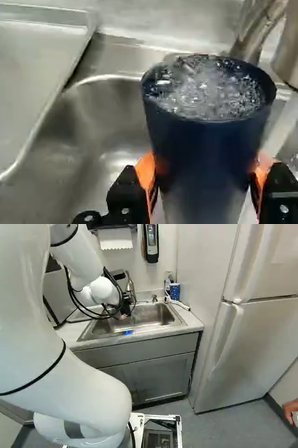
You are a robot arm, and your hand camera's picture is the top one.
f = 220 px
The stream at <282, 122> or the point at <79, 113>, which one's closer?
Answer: the stream at <282, 122>
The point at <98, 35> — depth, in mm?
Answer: 437 millimeters
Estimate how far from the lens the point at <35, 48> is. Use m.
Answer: 0.411 meters
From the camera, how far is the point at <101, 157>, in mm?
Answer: 457 millimeters
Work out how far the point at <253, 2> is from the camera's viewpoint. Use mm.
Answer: 260 millimeters
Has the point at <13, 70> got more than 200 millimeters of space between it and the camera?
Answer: yes
